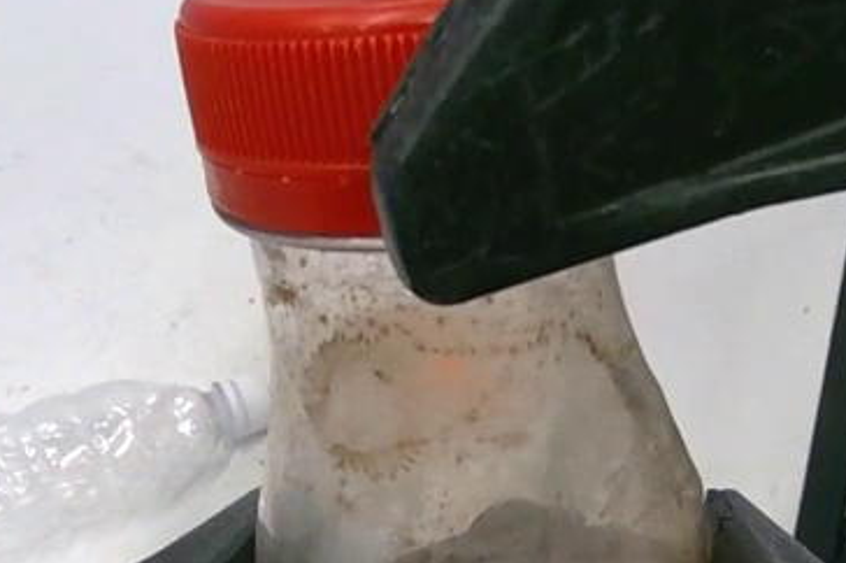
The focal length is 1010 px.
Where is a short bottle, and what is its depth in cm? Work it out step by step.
Location: (482, 501)
Endpoints: (265, 480), (672, 423)
Span in pixels = sqrt((672 - 265)^2 + (480 - 423)^2) = 411 px
Actual span: about 4.5 cm
Depth = focal length * actual span / span in pixels = 1010 * 4.5 / 411 = 11.1 cm
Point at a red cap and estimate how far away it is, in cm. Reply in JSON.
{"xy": [303, 29], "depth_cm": 7.5}
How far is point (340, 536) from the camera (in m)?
0.101
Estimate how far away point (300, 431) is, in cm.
10.0
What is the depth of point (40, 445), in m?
0.486
